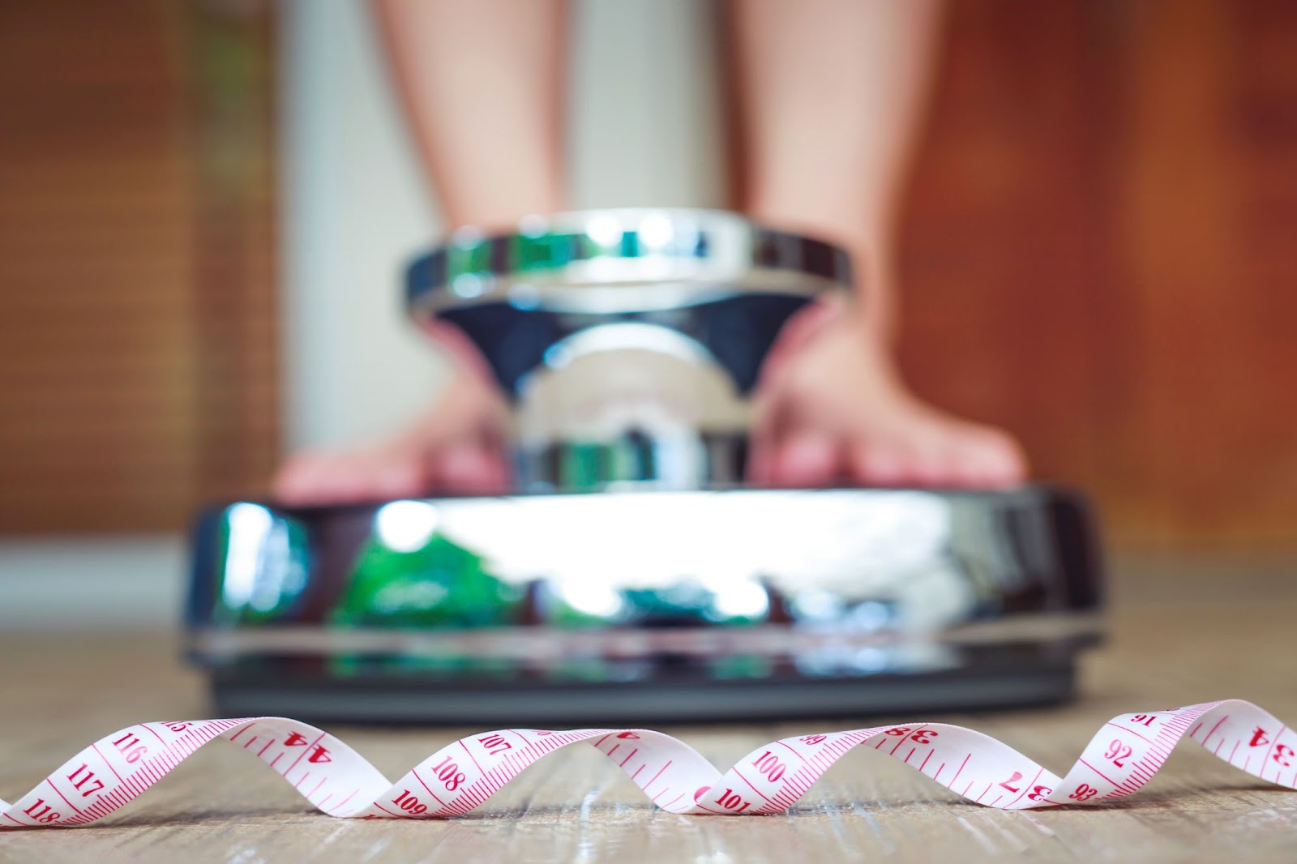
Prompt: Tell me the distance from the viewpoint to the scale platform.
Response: 63.9 cm.

